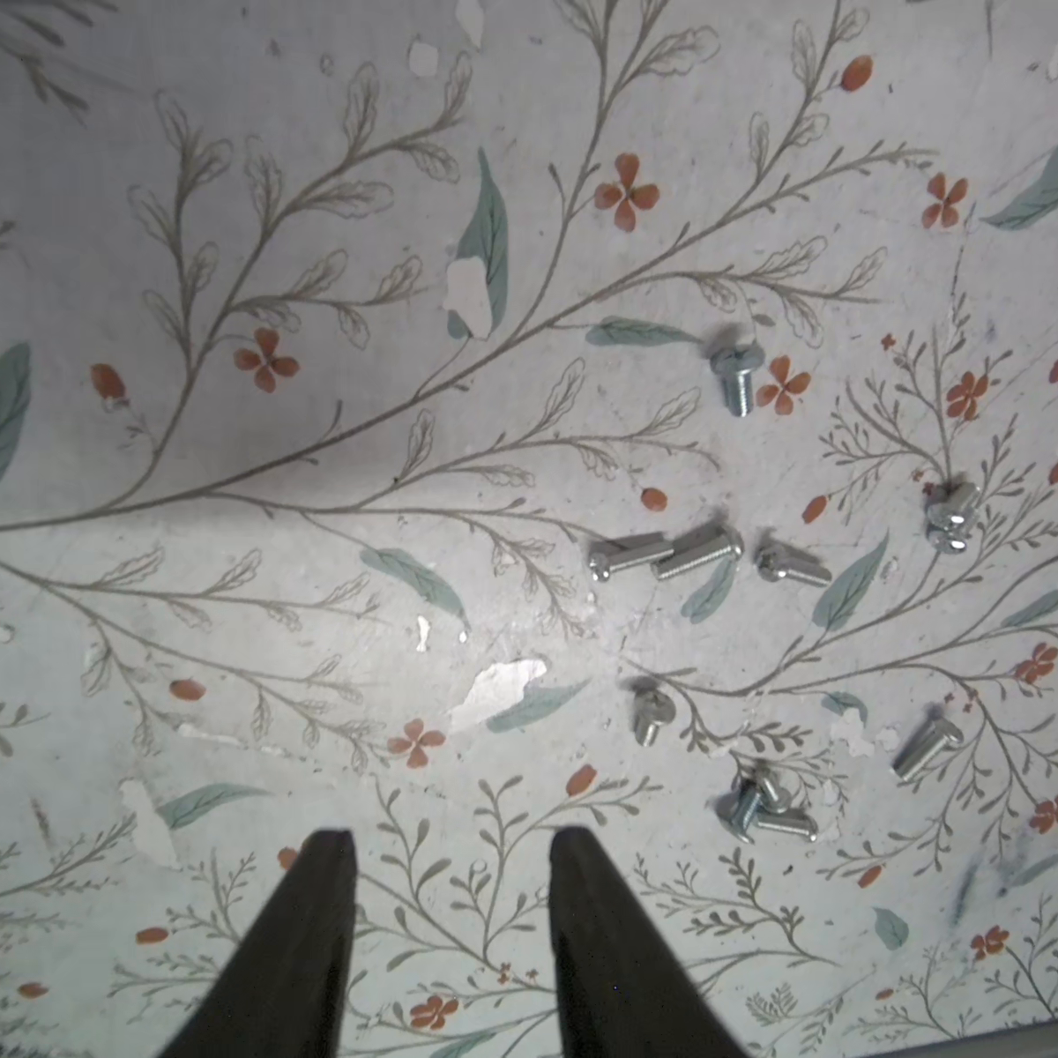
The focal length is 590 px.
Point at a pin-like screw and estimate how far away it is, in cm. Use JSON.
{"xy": [941, 733], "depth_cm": 19.2}
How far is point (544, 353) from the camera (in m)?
0.139
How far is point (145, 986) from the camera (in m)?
0.175
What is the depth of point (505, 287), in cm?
13.3
